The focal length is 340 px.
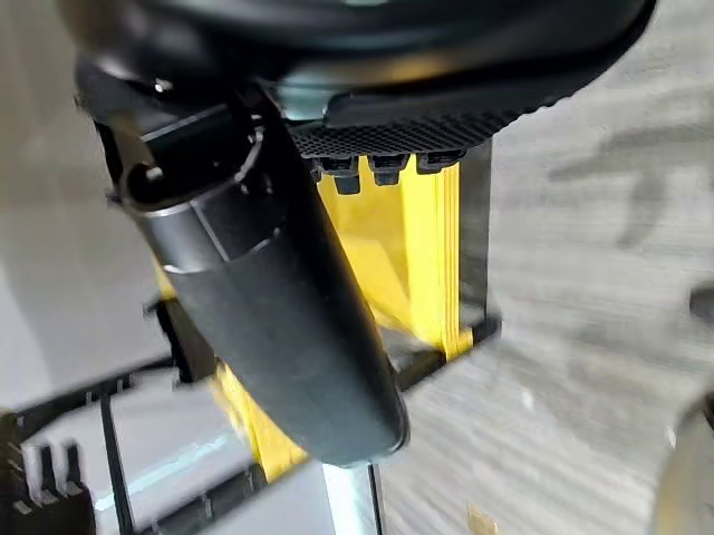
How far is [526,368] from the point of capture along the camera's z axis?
2.431 feet

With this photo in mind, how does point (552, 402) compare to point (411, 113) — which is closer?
point (411, 113)

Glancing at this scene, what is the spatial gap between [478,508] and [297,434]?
1.16 metres

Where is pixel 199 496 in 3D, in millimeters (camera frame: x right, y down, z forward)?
(-199, 281, 428)

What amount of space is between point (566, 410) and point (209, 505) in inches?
26.78

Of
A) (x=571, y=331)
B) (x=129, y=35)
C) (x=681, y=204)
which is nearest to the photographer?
(x=129, y=35)

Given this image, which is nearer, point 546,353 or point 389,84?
point 389,84

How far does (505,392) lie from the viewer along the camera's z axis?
79.7 cm

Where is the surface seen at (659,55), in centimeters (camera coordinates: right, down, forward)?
(42.4, -30.7, 45.8)

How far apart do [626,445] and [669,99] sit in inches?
23.27

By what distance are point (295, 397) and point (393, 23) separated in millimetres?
74

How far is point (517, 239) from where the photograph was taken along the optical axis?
0.68 m

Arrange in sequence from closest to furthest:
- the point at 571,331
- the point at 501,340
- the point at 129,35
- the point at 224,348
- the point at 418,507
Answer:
the point at 129,35 < the point at 224,348 < the point at 571,331 < the point at 501,340 < the point at 418,507

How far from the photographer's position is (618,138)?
1.702 ft

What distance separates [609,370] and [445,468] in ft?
2.06

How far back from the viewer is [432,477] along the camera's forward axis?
1.10m

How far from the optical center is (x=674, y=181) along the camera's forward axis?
0.48m

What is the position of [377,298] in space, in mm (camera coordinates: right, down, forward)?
(52, 49, 762)

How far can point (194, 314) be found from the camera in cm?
7.0

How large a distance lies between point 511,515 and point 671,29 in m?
1.06

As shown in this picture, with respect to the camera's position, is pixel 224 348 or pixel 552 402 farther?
pixel 552 402

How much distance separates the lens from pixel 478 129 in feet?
0.23

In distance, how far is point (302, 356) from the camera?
0.07m
